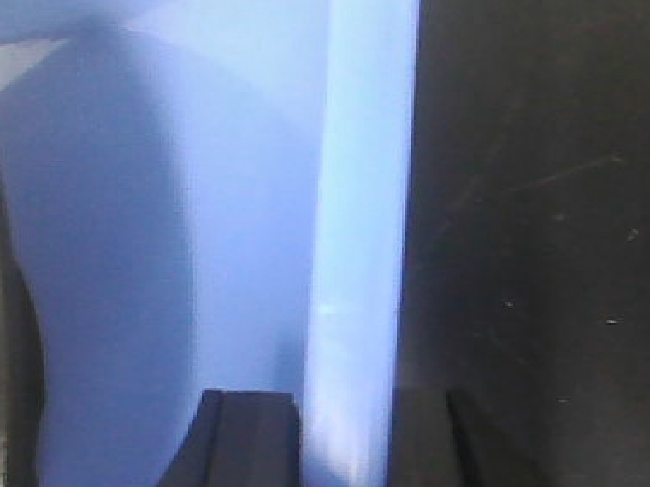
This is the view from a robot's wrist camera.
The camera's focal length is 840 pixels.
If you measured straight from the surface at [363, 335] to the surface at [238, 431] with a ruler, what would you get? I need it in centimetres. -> ~1.8 centimetres
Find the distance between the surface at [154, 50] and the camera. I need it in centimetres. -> ~20.5 centimetres
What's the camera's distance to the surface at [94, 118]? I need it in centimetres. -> ~21.3 centimetres
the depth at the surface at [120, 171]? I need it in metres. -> ~0.207 metres
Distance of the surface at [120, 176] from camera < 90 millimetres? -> No
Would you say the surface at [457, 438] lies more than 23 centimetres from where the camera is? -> No
